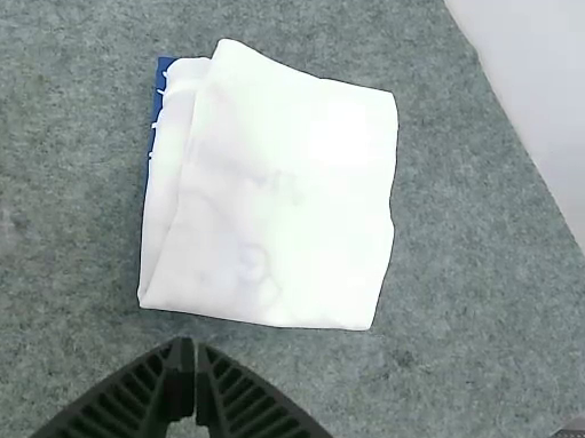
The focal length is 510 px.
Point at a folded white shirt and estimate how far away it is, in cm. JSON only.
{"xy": [275, 190], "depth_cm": 30.2}
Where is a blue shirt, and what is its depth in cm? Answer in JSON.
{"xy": [159, 81], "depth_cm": 34.7}
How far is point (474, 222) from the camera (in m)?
0.392
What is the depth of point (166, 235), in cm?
28.7
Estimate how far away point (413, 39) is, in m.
0.417
